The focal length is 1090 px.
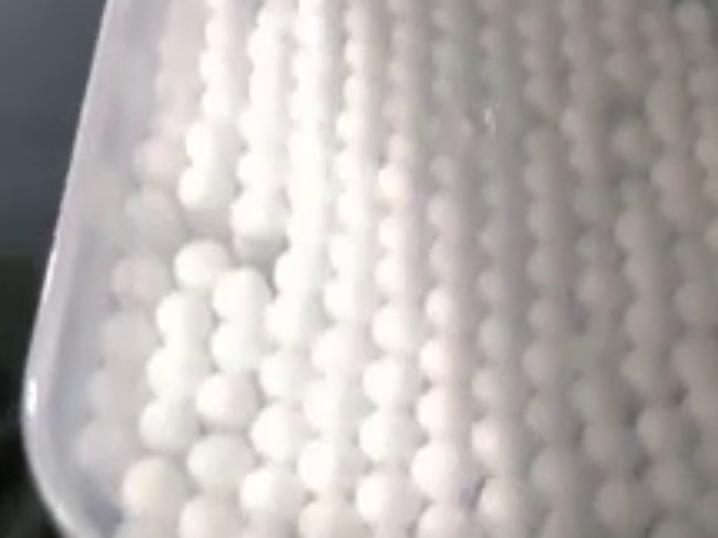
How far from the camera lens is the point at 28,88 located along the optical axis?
205 millimetres

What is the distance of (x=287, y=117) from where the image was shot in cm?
9.6

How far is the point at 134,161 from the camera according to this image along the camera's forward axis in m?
0.094

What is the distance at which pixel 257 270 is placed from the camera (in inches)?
3.44

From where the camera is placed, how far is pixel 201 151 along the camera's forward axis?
94 millimetres
